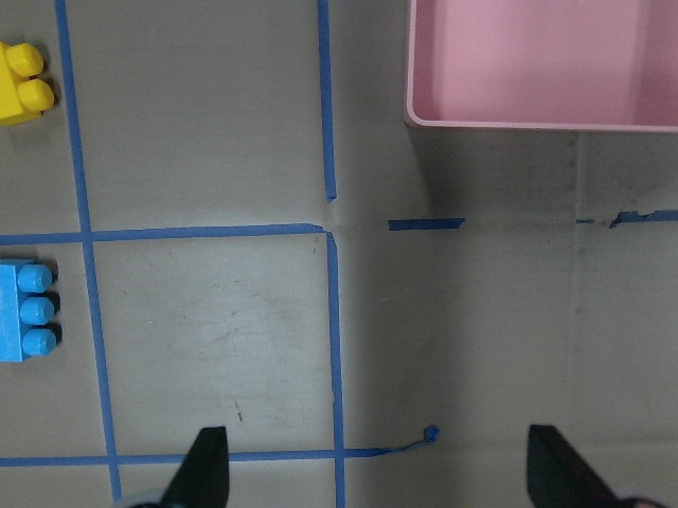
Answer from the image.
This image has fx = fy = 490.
What forward advance puts the fingertips level with the blue block? Reply in plain English.
Close to 0.31 m.

If I wanted my jaws lined up with the blue block, how far would I slide sideways? Reply in plain English.
Around 0.31 m to the left.

